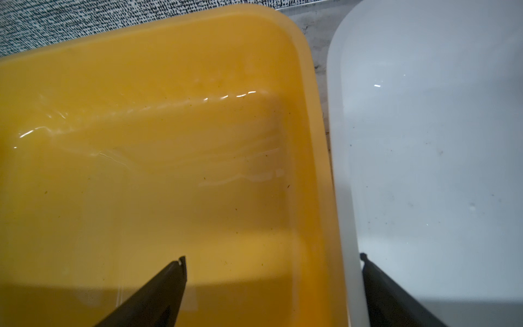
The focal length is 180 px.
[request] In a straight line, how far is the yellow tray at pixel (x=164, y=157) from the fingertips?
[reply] I'd put it at 5.7 inches.
